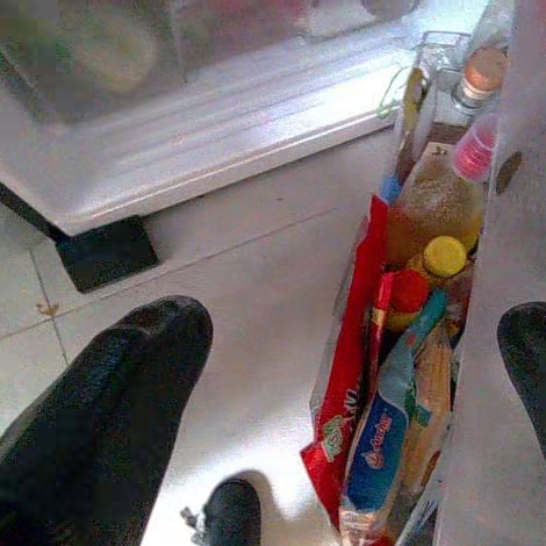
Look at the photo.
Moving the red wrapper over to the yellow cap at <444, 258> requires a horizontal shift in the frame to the right.
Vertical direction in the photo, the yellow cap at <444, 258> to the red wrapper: down.
